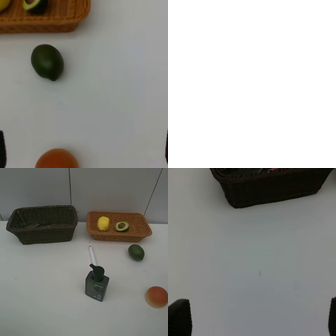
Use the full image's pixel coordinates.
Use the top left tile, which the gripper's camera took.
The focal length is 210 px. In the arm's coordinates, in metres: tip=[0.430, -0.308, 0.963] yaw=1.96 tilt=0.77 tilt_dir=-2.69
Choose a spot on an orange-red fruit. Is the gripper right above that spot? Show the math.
Orange-red fruit: pixel (57, 160)
Spot straight below the gripper: (90, 159)
Error right in the image ≈ -0.049 m
Error up in the image ≈ -0.003 m
Image right, in the arm's axes = (cos(yaw), sin(yaw)) = (cos(1.96), sin(1.96)) = (-0.379, 0.925)
Image up, in the arm's axes = (-sin(yaw), cos(yaw)) = (-0.925, -0.379)
Move = error right × image right + error up × image up = -0.049 × (-0.379, 0.925) + (-0.003) × (-0.925, -0.379) = (0.021, -0.044) m
New position = tip + move = (0.430, -0.308) + (0.021, -0.044) = (0.451, -0.352) m
Distance to move = √(0.021² + (-0.044)²) = 0.049 m
Lined up (within 0.02 m)? 0.049 ≥ 0.02, so no
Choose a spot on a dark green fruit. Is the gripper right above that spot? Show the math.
Dark green fruit: pixel (47, 62)
Spot straight below the gripper: (90, 159)
Error right in the image ≈ -0.074 m
Error up in the image ≈ 0.168 m
Image right, in the arm's axes = (cos(yaw), sin(yaw)) = (cos(1.96), sin(1.96)) = (-0.379, 0.925)
Image up, in the arm's axes = (-sin(yaw), cos(yaw)) = (-0.925, -0.379)
Move = error right × image right + error up × image up = -0.074 × (-0.379, 0.925) + 0.168 × (-0.925, -0.379) = (-0.127, -0.132) m
New position = tip + move = (0.430, -0.308) + (-0.127, -0.132) = (0.303, -0.440) m
Distance to move = √((-0.127)² + (-0.132)²) = 0.183 m
Lined up (within 0.02 m)? 0.183 ≥ 0.02, so no
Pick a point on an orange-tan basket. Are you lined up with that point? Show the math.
Orange-tan basket: pixel (30, 25)
Spot straight below the gripper: (90, 159)
Error right in the image ≈ -0.120 m
Error up in the image ≈ 0.269 m
Image right, in the arm's axes = (cos(yaw), sin(yaw)) = (cos(1.96), sin(1.96)) = (-0.379, 0.925)
Image up, in the arm's axes = (-sin(yaw), cos(yaw)) = (-0.925, -0.379)
Move = error right × image right + error up × image up = -0.120 × (-0.379, 0.925) + 0.269 × (-0.925, -0.379) = (-0.203, -0.213) m
New position = tip + move = (0.430, -0.308) + (-0.203, -0.213) = (0.227, -0.521) m
Distance to move = √((-0.203)² + (-0.213)²) = 0.294 m
Lined up (within 0.02 m)? 0.294 ≥ 0.02, so no
